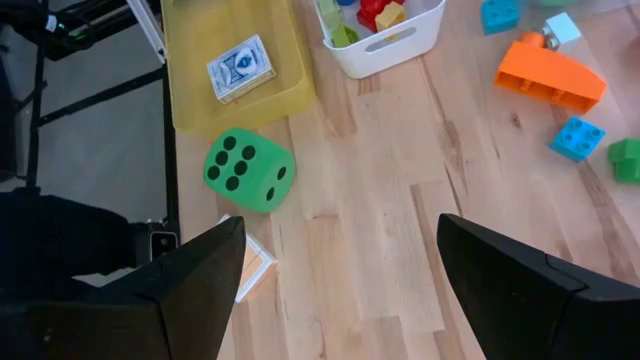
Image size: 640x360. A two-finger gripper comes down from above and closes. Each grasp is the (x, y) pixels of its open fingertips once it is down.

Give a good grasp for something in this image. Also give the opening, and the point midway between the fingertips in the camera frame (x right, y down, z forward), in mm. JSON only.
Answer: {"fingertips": [[244, 210], [275, 140]], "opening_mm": 90, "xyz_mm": [-68, -4, 382]}

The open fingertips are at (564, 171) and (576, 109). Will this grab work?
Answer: No

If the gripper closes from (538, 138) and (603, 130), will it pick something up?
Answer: Yes

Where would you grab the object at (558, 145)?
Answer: [[539, 157], [602, 122]]

